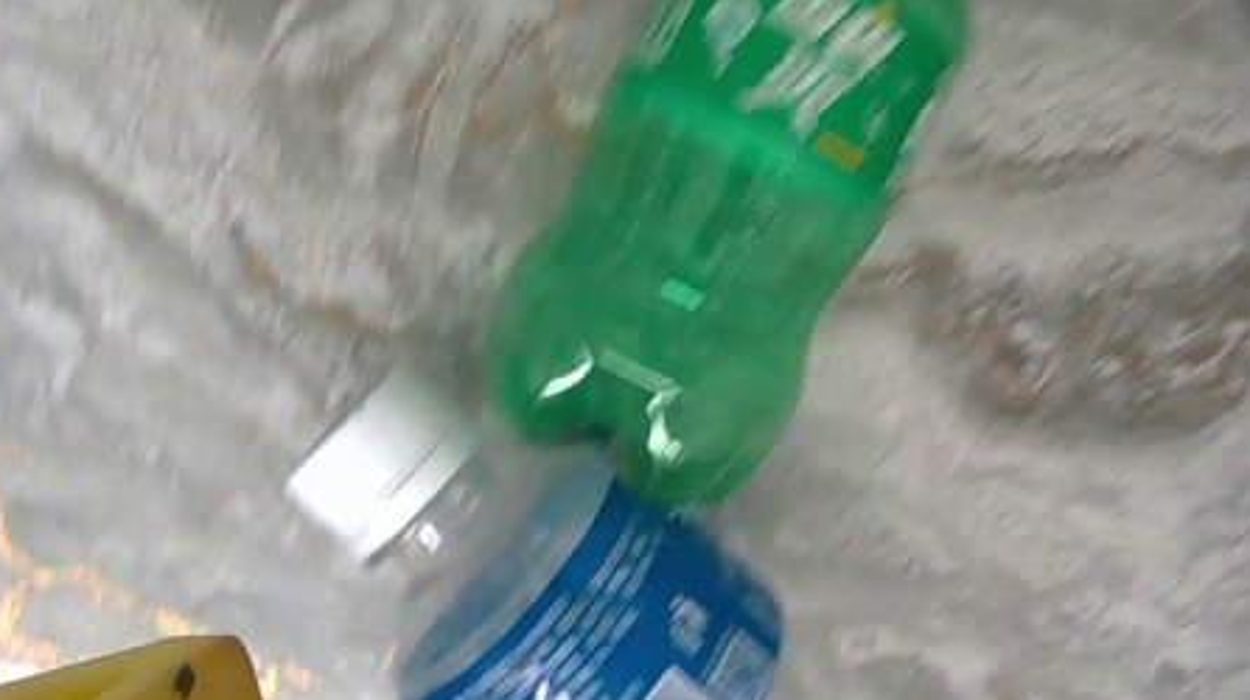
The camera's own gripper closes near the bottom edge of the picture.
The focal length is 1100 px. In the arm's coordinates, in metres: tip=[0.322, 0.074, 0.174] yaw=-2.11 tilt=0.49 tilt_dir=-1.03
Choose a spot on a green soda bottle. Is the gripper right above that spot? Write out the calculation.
Green soda bottle: pixel (752, 166)
Going straight down, the gripper lands at: (642, 464)
Gap right in the picture ≈ 0.020 m
Gap up in the picture ≈ 0.053 m
Picture right, in the arm's axes = (cos(yaw), sin(yaw)) = (cos(-2.11), sin(-2.11)) = (-0.513, -0.858)
Picture up, in the arm's axes = (-sin(yaw), cos(yaw)) = (0.858, -0.513)
Move = gap right * picture right + gap up * picture up = 0.020 * (-0.513, -0.858) + 0.053 * (0.858, -0.513) = (0.035, -0.044) m
Target = tip + move = (0.322, 0.074) + (0.035, -0.044) = (0.357, 0.030) m
Distance to move = sqrt(0.035^2 + (-0.044)^2) = 0.056 m
Lined up (within 0.02 m)? 0.056 >= 0.02, so no
